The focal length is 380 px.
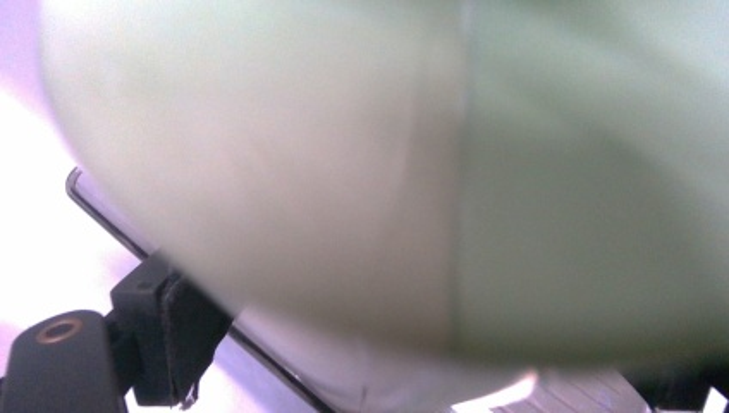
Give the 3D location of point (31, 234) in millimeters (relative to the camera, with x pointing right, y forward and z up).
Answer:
(-200, 224, -17)

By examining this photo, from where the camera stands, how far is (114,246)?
221 mm

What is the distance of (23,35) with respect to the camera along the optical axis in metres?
0.32

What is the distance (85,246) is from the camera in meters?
0.22

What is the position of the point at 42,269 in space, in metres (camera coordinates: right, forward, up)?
(-0.185, 0.213, -0.036)

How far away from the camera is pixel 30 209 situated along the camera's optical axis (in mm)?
233

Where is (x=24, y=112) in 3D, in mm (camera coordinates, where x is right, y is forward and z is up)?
(-251, 275, 69)

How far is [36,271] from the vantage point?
21.2 cm

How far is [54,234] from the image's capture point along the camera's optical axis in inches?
8.81

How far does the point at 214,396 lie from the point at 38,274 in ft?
0.42

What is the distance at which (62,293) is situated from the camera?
20.6cm

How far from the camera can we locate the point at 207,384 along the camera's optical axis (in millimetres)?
183

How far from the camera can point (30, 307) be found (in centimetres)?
20.2

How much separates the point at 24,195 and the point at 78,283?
0.08 meters
